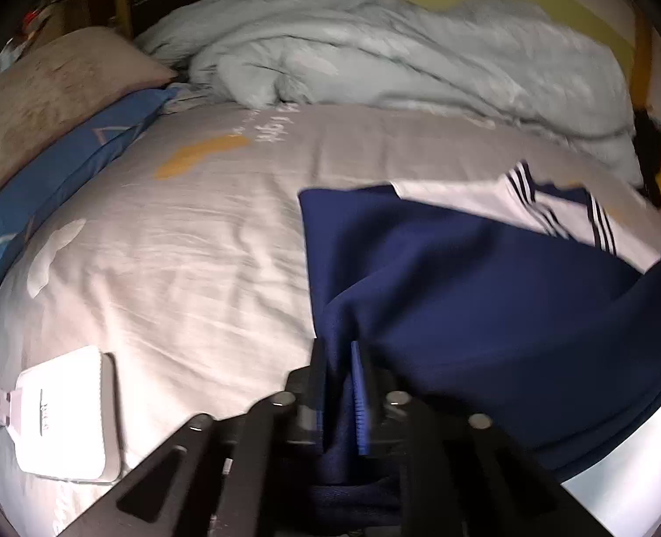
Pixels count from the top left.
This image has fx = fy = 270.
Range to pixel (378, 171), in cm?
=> 27.3 centimetres
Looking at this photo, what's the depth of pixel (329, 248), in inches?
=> 6.3 inches
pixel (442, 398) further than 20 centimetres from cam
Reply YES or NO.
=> NO
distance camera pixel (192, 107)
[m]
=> 0.490 metres
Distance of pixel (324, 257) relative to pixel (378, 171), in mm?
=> 161 millimetres
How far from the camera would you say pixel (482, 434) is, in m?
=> 0.057 metres
